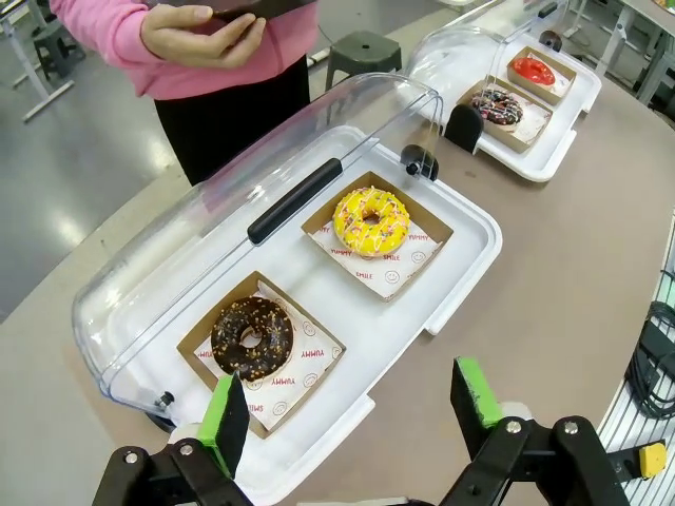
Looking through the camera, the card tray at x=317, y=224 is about 480 millimeters away.
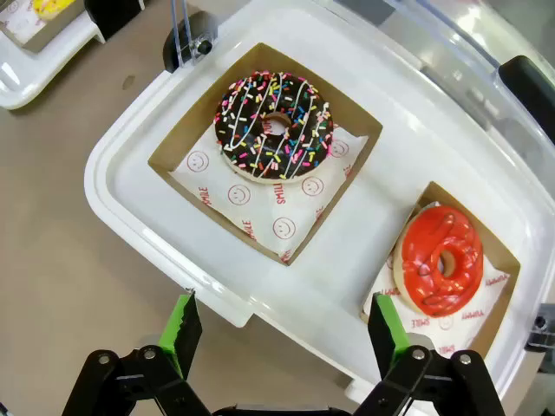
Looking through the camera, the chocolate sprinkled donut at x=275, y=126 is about 238 millimeters away.
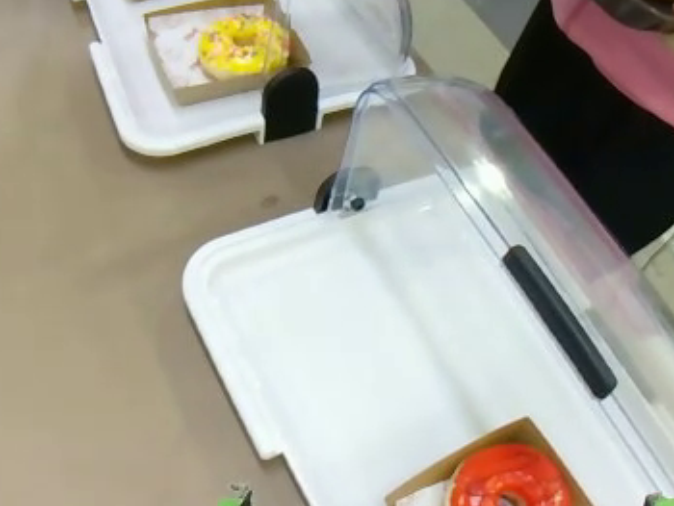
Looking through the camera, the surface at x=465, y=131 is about 433 millimeters away.
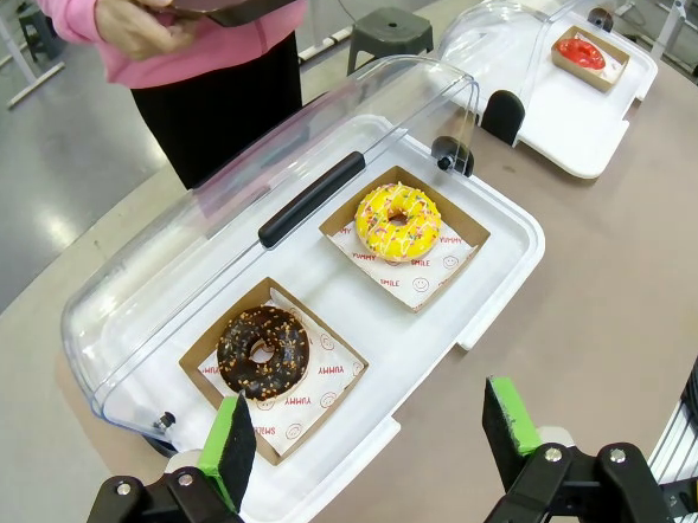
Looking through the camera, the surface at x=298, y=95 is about 857 millimeters away.
